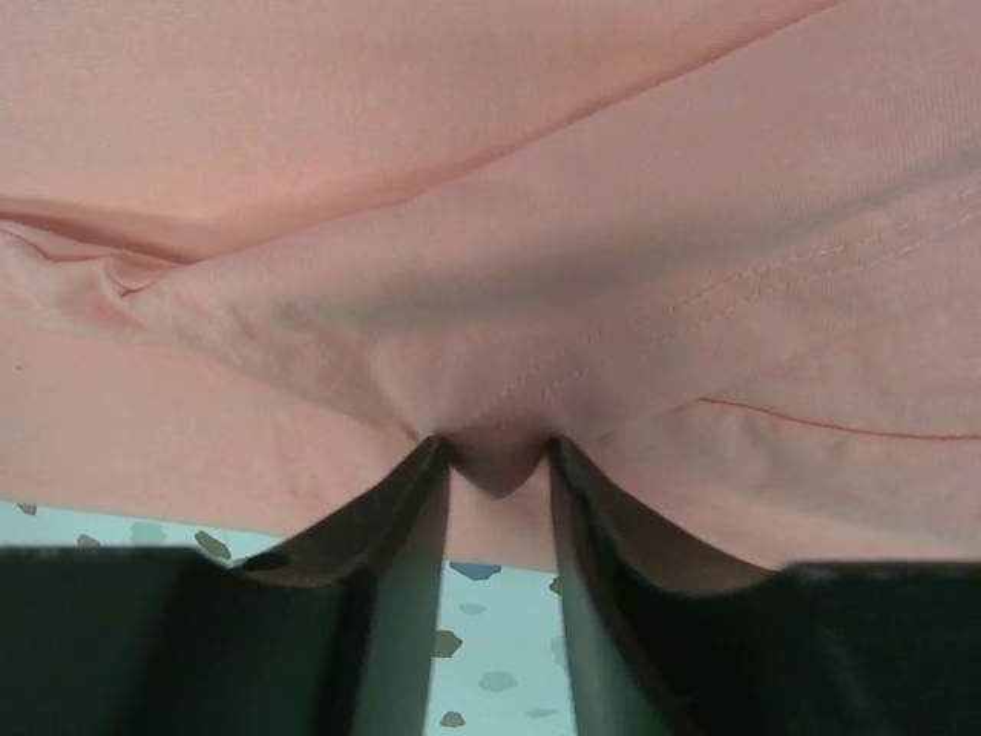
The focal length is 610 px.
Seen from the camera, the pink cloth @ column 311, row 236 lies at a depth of 131 millimeters.
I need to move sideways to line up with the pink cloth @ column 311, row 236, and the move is 40 millimeters left.
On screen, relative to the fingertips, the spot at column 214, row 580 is lower.
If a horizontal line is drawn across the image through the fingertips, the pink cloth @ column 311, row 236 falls above it.
